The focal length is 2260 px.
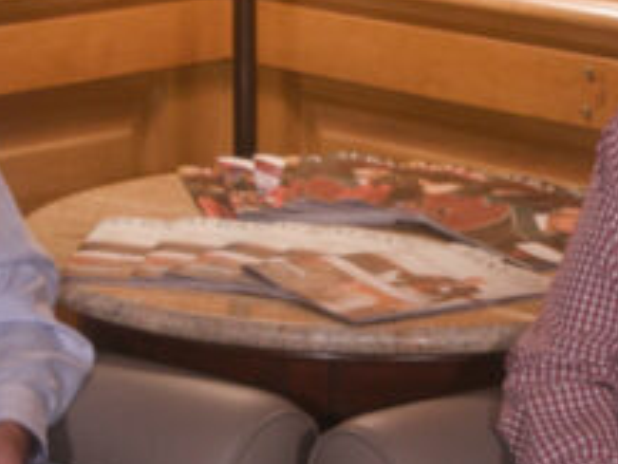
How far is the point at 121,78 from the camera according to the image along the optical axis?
143 inches

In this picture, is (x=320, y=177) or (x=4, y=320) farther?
(x=320, y=177)

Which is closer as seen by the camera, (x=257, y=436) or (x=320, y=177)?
(x=257, y=436)

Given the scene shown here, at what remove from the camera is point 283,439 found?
2285mm

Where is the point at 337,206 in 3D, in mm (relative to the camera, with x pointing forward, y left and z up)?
(2813, -35, 32)

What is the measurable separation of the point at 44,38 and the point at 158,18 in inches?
10.1

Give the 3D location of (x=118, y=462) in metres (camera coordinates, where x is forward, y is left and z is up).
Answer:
(2.33, 0.20, -0.24)

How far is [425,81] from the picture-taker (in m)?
3.48

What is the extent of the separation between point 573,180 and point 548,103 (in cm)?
12

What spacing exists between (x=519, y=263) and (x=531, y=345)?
1.20 ft

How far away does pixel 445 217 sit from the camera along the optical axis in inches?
110

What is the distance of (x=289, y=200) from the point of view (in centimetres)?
284

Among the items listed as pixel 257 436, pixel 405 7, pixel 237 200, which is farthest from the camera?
pixel 405 7

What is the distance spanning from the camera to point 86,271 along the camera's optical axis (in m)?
2.57

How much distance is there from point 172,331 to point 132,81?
1.25 m

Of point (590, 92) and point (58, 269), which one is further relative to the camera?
point (590, 92)

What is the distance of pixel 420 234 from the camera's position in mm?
2759

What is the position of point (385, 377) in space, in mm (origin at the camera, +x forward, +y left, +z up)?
(2483, -84, -159)

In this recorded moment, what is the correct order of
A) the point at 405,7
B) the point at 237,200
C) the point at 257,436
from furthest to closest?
the point at 405,7 → the point at 237,200 → the point at 257,436

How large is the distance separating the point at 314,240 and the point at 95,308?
316 mm

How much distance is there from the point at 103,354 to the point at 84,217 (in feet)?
1.28

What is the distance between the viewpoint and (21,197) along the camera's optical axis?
3504 mm

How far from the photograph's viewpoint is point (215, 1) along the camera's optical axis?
370cm
